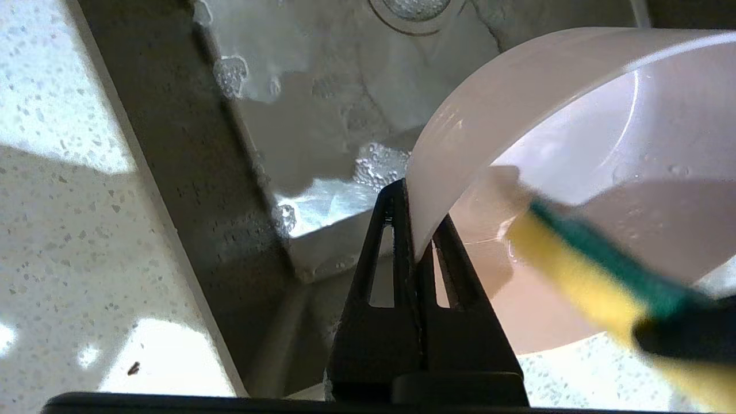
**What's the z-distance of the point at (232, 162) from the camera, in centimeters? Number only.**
35.2

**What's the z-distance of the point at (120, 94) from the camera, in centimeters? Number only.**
19.7

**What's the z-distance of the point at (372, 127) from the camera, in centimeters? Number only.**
41.8

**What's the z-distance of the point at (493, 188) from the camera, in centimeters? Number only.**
15.4

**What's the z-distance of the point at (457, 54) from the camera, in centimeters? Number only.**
42.6

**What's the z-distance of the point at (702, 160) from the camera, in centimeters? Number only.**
12.5

